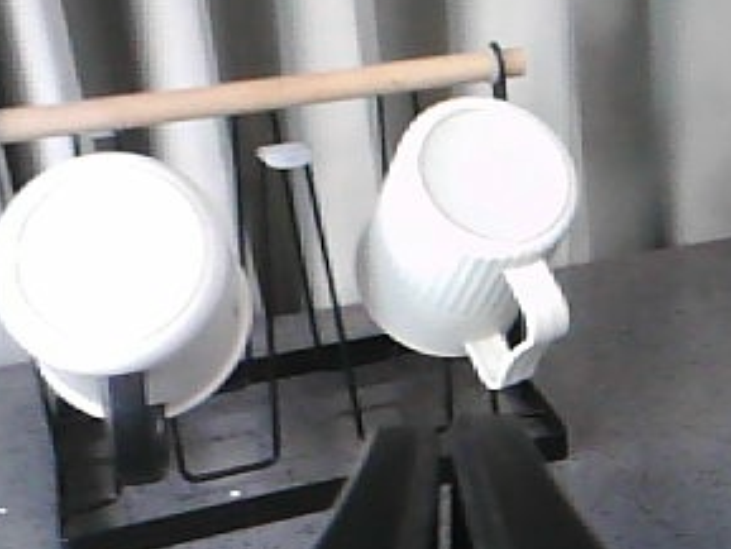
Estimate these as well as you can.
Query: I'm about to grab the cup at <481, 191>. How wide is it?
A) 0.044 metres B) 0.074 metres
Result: B
